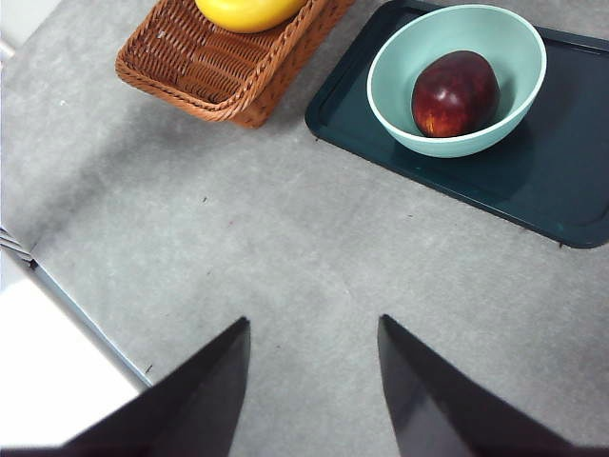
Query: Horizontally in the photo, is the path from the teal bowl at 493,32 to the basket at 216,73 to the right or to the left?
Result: left
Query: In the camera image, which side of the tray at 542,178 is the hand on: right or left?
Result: left
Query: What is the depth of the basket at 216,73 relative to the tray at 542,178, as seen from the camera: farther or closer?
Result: farther
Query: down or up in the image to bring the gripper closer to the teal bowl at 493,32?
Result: up
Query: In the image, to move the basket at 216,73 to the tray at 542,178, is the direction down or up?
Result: down
